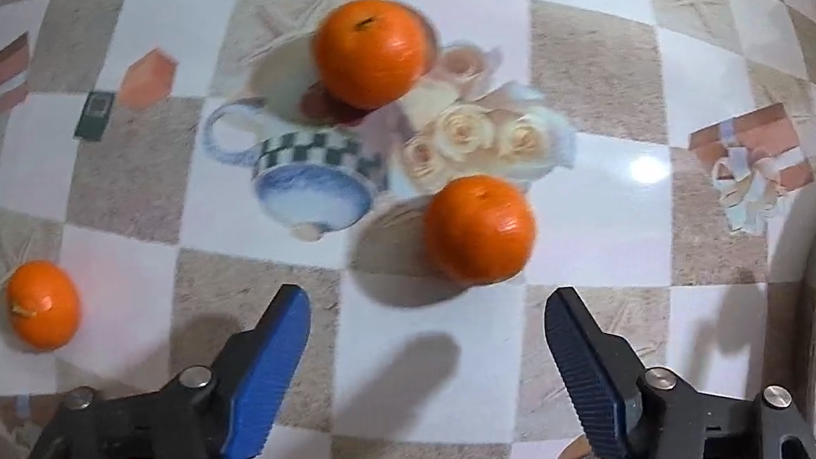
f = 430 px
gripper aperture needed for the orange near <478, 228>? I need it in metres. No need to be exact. 0.04 m.
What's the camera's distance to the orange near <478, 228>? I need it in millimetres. 126 mm.
